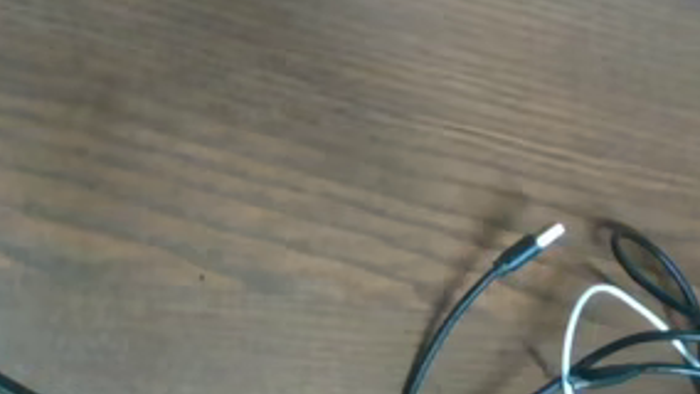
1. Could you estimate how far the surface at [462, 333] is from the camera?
Approximately 37.4 cm
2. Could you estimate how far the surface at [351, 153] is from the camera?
Approximately 37.4 cm
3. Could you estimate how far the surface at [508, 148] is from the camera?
Approximately 40.6 cm
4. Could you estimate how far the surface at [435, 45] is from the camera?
Approximately 40.3 cm
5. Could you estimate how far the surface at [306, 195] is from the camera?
Approximately 36.2 cm
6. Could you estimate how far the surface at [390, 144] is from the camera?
Approximately 38.2 cm
